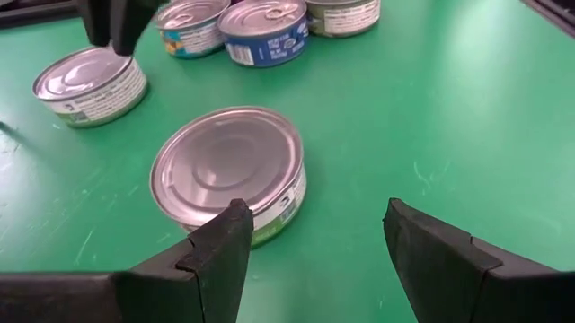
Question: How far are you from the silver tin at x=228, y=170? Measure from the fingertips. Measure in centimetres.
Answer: 5.9

